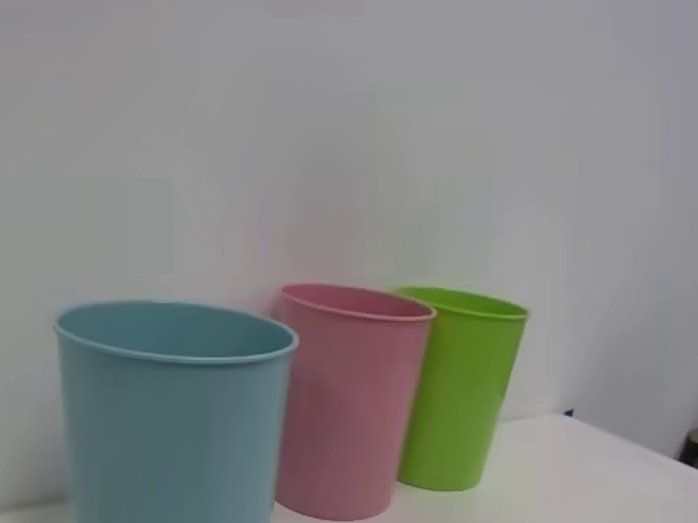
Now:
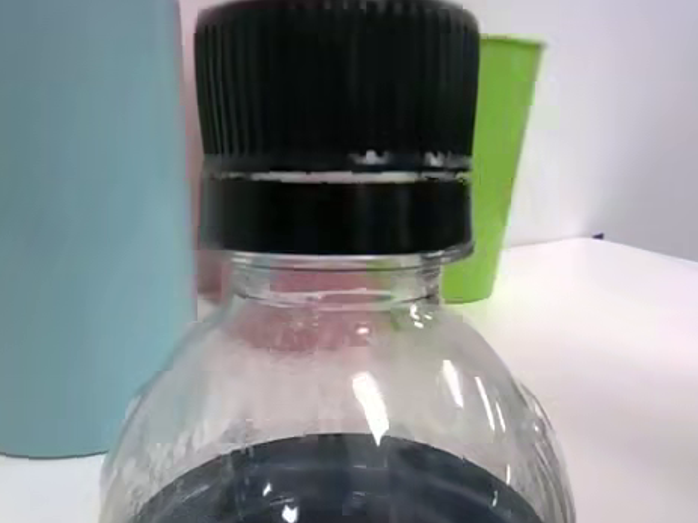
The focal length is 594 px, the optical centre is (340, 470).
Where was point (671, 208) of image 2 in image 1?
[629, 390]
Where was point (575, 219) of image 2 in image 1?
[549, 401]
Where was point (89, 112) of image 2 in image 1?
[238, 440]
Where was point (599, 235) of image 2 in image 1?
[569, 412]
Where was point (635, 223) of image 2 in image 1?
[599, 403]
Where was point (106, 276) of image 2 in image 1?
out of view
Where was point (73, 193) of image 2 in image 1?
[218, 485]
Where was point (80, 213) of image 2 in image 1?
[220, 495]
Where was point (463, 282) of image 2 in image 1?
[459, 476]
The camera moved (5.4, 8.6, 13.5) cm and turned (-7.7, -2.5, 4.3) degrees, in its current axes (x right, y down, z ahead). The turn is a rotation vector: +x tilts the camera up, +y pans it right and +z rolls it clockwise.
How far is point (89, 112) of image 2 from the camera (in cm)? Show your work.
Match in image 1: (238, 440)
Lens distortion: small
With the camera's turn undone = (238, 440) rotated by (7.7, 2.5, -4.3) degrees = (258, 366)
Shift in y = 366 - 112 = 254 px
Pixels from centre = 366 - 470 = -104 px
Depth = (focal length * move down - pixels from centre * move ahead) / shift = (594 * 8.6 - (-104) * 13.5) / 254 = (5108.4 - (-1404)) / 254 = 6512.4 / 254 = 25.6 cm
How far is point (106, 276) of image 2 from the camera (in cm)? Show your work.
Match in image 1: out of view, so can't triangulate
Depth ≈ 28.8 cm
